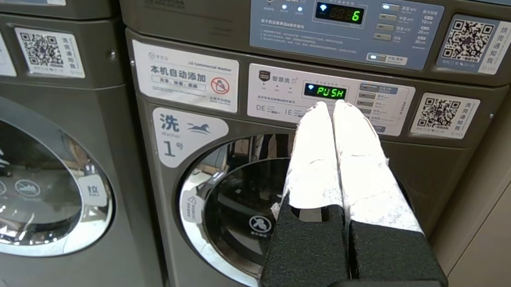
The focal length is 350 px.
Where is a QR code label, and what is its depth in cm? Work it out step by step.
Location: (444, 114)
Edges: (416, 112), (471, 120)
Apparent size = √((471 - 416)² + (120 - 112)²) = 56 px
True size ≈ 10.4 cm
Distance = focal length × true size / apparent size = 350 × 10.4 / 56 = 65.0 cm
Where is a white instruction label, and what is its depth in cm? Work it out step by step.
Location: (191, 78)
Edges: (136, 67), (237, 87)
Apparent size = √((237 - 136)² + (87 - 67)²) = 103 px
True size ≈ 18.4 cm
Distance = focal length × true size / apparent size = 350 × 18.4 / 103 = 62.5 cm
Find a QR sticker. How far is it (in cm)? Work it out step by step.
Location: (471, 33)
Edges: (463, 60), (473, 21)
Apparent size = √((473 - 463)² + (60 - 21)²) = 40 px
True size ≈ 6.1 cm
Distance = focal length × true size / apparent size = 350 × 6.1 / 40 = 53.4 cm
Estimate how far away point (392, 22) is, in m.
0.516
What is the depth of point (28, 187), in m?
0.819
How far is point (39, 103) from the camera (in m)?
0.675
